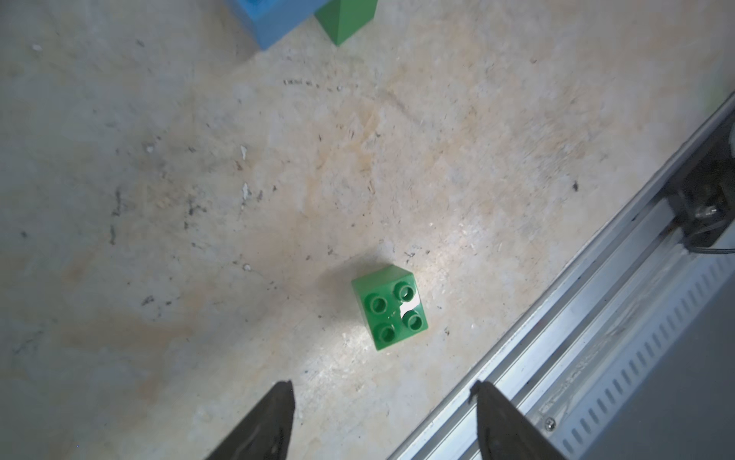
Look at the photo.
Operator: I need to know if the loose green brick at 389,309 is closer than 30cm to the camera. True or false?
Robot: true
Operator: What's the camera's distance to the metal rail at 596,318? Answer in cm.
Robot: ~21.7cm
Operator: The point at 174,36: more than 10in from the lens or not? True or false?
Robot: false
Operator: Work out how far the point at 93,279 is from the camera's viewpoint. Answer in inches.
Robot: ~5.4in
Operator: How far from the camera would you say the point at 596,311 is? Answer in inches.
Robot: ~8.5in
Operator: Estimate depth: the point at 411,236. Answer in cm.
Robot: ~17.5cm
